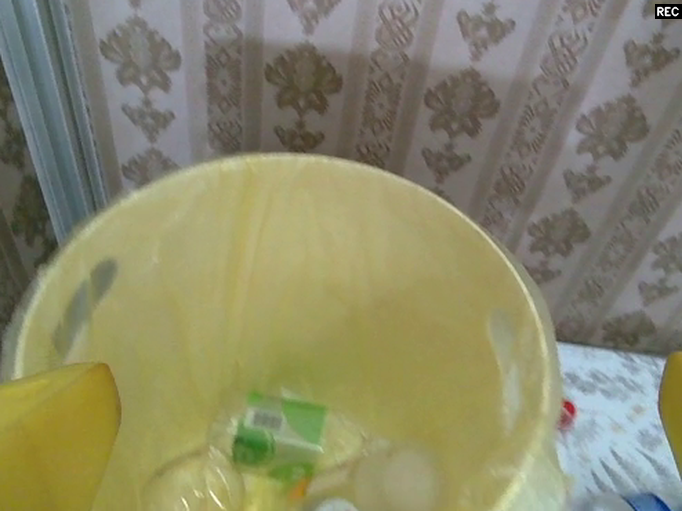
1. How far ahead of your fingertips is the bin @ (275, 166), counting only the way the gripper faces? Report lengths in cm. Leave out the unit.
27.4
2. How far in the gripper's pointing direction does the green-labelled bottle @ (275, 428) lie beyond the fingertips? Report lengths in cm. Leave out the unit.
25.5
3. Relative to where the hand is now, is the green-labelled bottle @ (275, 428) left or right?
left
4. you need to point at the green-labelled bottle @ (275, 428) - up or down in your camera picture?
down
